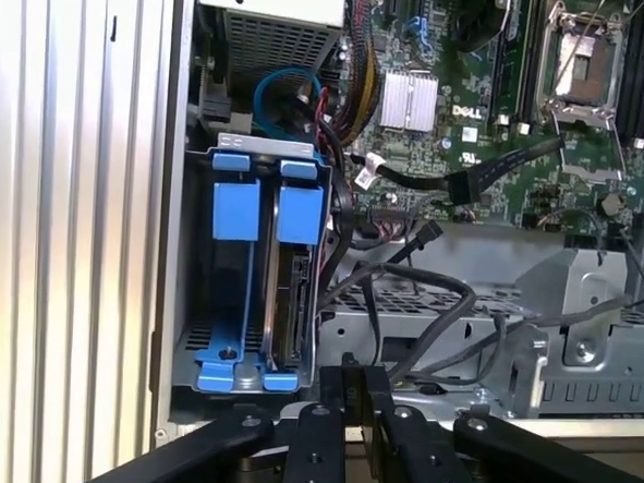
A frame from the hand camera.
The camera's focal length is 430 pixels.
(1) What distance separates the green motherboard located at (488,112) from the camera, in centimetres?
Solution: Maybe 35.9 cm.
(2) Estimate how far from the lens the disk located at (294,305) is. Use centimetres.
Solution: Estimated at 21.4 cm.
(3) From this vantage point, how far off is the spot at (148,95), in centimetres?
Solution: It's 33.1 cm away.
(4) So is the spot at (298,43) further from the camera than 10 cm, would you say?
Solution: yes
